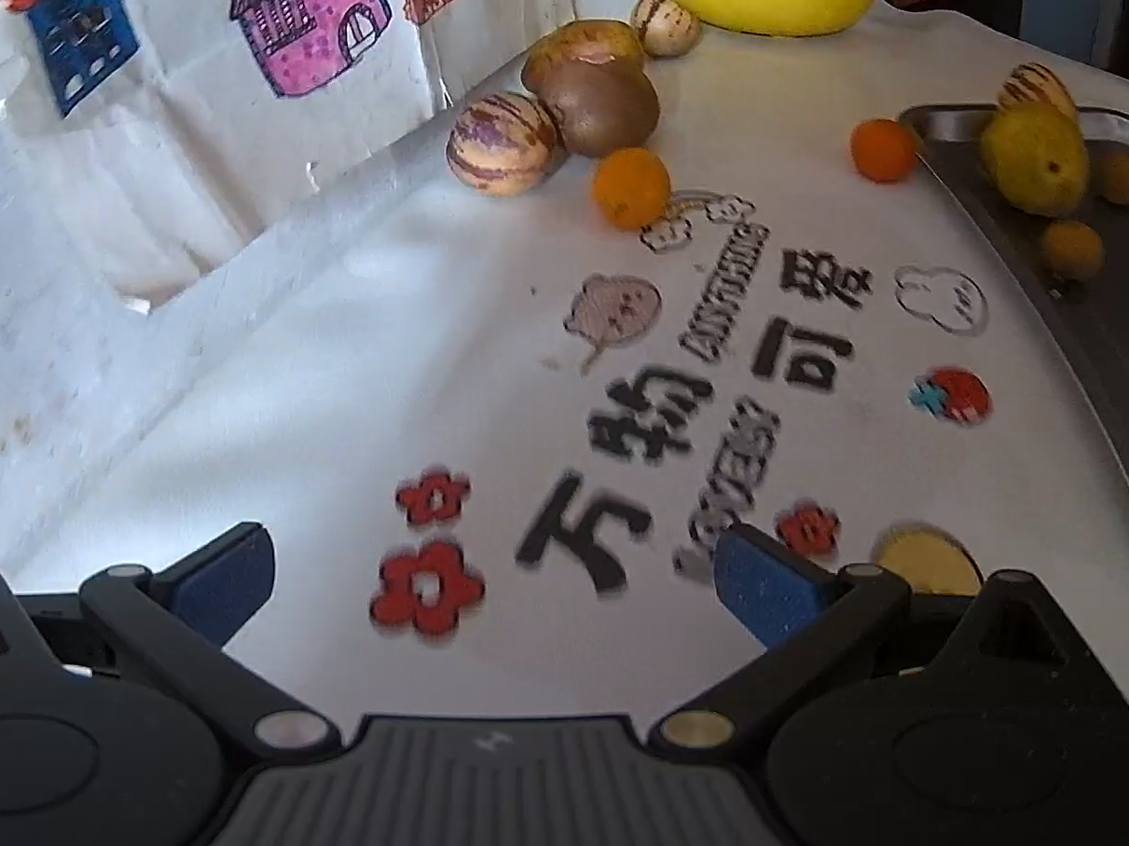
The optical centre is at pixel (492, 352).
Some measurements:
Question: how far is the sticker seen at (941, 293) from the camera along each axis (x right, y down, z forward)? give three numbers in cm.
Answer: (17.8, -2.7, 23.2)

